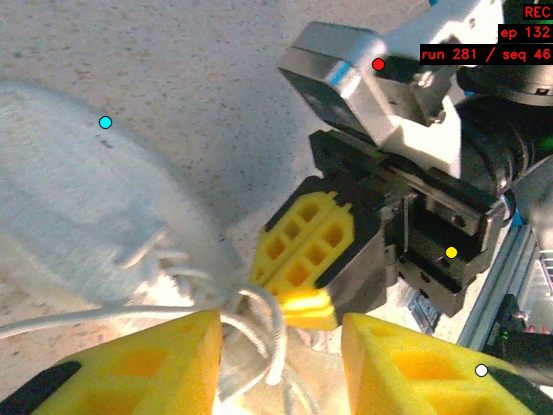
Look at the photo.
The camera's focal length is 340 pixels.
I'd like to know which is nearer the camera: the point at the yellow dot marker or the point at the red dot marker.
The point at the red dot marker, I think.
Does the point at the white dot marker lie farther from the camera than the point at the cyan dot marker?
No
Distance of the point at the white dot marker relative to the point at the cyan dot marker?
Close to 18.0 cm.
